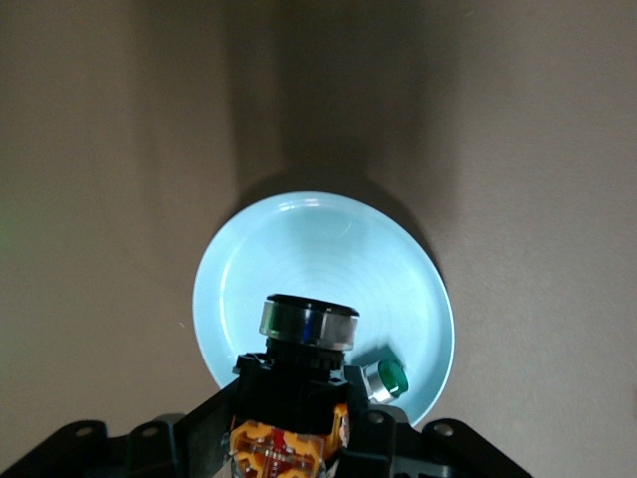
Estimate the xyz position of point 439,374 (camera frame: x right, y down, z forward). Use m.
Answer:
(0.075, 0.085, 0.247)

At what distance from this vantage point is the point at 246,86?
0.258m

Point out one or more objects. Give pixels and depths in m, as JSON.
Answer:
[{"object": "orange switch", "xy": [302, 351], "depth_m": 0.137}]

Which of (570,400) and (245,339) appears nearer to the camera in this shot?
(570,400)

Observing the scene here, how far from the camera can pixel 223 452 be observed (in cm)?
12.4

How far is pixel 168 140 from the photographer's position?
28.4cm

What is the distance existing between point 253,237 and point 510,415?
209mm

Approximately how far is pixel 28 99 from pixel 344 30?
10.58 inches

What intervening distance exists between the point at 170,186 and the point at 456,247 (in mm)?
210

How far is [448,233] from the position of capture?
23.9 centimetres

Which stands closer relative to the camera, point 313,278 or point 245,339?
point 313,278

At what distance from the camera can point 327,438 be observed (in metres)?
0.129

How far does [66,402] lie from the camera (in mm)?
375

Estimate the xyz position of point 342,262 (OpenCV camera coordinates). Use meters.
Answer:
(0.014, 0.013, 0.260)

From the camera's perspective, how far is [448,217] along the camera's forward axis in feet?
0.776

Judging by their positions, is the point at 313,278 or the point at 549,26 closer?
the point at 549,26

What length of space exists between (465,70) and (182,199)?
0.211 meters

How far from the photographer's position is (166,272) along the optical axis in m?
0.308
